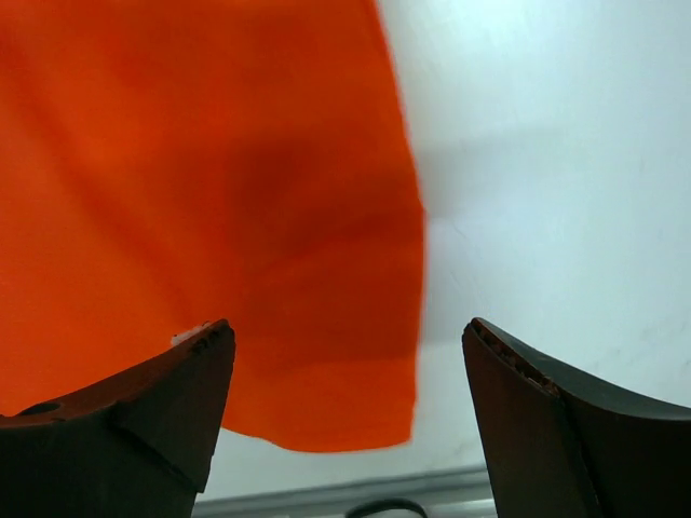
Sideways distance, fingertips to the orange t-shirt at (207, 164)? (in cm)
About 5.5 centimeters to the left.
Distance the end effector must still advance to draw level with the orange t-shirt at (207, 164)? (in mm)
Approximately 67 millimeters.
